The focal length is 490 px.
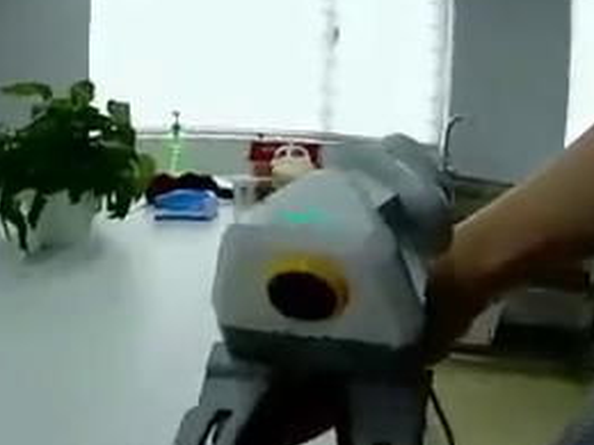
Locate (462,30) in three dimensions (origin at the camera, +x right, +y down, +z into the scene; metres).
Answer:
(0.828, -0.991, 2.190)

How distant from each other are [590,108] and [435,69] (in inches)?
35.41

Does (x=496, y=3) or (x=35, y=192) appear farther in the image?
(x=496, y=3)

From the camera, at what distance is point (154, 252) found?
2.869ft

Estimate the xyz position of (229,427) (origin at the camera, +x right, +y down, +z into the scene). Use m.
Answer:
(-0.025, 0.076, 0.167)

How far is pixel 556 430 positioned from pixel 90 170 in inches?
75.06

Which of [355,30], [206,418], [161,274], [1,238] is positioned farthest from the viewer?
[355,30]

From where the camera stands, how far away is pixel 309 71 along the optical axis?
7.597 feet

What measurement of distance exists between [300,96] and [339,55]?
0.945 feet

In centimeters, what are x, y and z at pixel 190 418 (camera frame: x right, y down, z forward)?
(-4.1, 7.5, 17.1)

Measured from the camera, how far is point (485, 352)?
2.280 meters

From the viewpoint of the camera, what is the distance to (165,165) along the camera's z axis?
236.0cm

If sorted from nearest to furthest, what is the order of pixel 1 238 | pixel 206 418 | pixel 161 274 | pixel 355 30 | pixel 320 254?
pixel 320 254 → pixel 206 418 → pixel 161 274 → pixel 1 238 → pixel 355 30

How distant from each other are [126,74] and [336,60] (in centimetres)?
104.7

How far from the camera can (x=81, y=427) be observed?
35.7 centimetres

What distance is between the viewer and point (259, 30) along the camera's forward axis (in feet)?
7.456

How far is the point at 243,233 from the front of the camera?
0.154 metres

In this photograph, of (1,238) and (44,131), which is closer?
(44,131)

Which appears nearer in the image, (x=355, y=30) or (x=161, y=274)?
(x=161, y=274)

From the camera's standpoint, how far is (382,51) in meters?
2.286

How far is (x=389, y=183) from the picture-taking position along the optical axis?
0.168 meters

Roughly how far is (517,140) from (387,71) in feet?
2.412

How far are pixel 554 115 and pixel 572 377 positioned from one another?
1.340m
